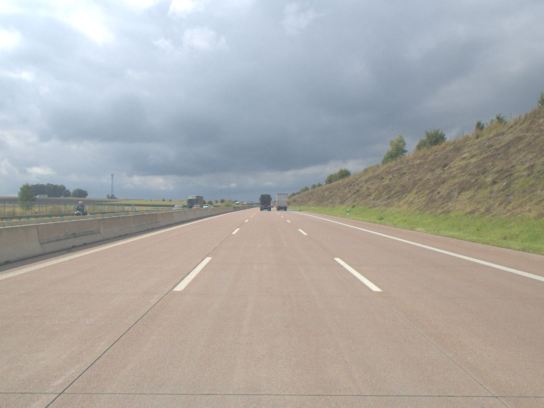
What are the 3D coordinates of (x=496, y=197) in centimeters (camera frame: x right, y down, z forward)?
(1469, -42, 3828)

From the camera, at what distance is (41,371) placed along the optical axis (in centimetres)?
530

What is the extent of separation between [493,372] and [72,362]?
12.9 ft

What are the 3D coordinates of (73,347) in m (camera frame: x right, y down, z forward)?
(-2.08, 1.43, 6.15)

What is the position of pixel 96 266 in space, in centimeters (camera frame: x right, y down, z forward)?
(-412, 140, 1382)

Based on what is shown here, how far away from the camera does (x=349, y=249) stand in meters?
19.3

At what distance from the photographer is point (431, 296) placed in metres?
9.80

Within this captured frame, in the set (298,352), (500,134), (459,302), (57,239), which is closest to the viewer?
(298,352)

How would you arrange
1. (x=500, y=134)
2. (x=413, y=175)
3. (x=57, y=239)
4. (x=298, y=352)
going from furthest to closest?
(x=413, y=175) > (x=500, y=134) > (x=57, y=239) > (x=298, y=352)

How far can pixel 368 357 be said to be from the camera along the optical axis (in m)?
5.86

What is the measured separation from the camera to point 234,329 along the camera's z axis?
7.08 m

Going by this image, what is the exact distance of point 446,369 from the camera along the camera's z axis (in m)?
5.50

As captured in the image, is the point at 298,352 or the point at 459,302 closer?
the point at 298,352

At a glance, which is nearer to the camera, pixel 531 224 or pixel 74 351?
pixel 74 351

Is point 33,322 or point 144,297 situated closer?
point 33,322

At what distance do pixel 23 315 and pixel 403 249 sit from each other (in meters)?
13.8

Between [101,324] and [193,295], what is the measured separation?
7.92ft

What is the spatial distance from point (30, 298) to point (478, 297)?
23.8 ft

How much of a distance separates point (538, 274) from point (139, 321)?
370 inches

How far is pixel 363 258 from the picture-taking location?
53.4 feet

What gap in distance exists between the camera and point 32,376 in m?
5.12

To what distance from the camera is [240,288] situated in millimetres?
10503

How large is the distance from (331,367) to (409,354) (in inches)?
40.0
